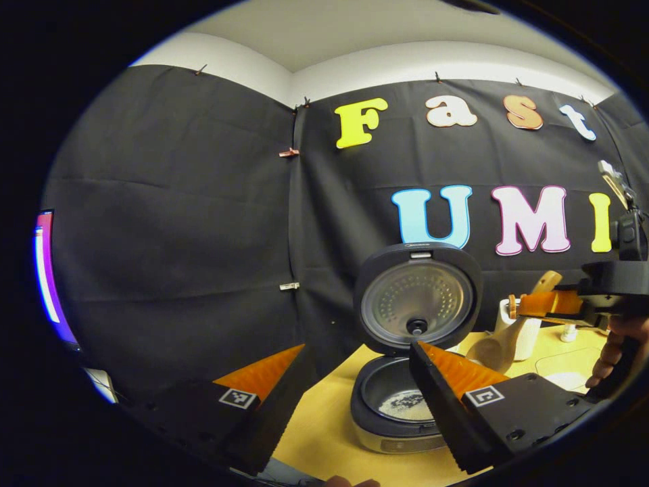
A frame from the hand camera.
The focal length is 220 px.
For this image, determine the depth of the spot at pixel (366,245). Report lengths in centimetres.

91.8cm.

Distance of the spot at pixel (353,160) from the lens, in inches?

36.7in.

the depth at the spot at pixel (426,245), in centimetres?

31.0cm.

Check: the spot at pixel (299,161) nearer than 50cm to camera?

Nope.

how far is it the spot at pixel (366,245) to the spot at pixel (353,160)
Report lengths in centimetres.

45.2cm.

